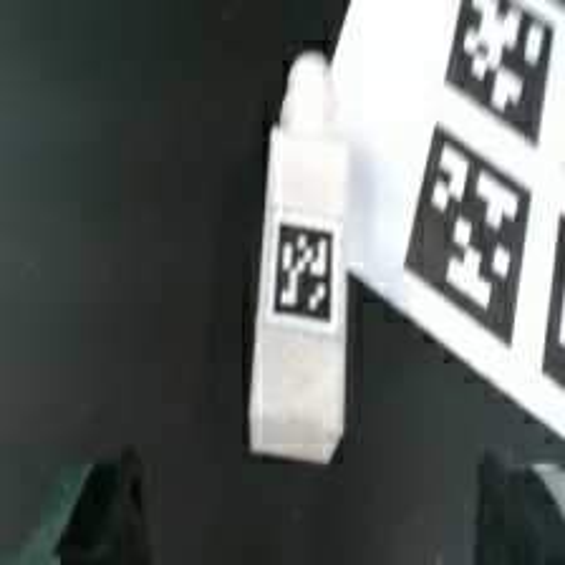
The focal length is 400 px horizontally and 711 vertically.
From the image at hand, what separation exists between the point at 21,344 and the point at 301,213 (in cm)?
11.2

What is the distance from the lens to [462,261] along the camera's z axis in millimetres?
174

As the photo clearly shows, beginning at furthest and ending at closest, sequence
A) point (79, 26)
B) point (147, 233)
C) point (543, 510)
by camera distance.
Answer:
point (79, 26)
point (147, 233)
point (543, 510)

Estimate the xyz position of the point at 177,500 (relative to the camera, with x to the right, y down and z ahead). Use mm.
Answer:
(-39, 45, 145)

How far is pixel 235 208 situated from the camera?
0.173 meters

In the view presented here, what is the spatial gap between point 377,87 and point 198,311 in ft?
0.340

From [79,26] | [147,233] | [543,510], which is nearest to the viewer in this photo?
[543,510]

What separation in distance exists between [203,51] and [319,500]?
0.415 ft

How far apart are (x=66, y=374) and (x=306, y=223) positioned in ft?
0.319

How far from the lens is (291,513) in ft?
0.479

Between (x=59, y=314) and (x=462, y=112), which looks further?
(x=462, y=112)

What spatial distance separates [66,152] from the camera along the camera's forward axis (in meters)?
0.174

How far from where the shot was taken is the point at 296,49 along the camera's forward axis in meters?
0.194

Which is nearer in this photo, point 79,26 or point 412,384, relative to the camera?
point 412,384

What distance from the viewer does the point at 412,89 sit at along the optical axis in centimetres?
19.3

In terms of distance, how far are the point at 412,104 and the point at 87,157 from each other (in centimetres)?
14.9

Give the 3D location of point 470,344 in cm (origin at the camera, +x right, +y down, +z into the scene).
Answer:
(7.6, 1.5, 16.5)

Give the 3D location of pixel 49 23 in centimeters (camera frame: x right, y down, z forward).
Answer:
(-11.2, -6.8, 18.9)

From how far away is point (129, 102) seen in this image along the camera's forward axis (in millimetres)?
182

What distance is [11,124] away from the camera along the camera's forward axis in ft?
0.576

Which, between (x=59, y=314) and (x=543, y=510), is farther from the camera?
(x=59, y=314)

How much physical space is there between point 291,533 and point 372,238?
0.077m

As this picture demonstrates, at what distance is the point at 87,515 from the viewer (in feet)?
0.229
